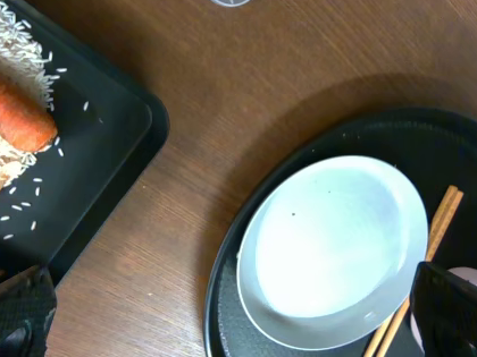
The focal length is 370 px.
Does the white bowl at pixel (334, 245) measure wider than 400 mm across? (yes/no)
No
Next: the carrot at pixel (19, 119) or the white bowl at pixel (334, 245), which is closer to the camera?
The carrot
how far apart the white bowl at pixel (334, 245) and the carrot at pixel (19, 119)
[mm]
276 mm
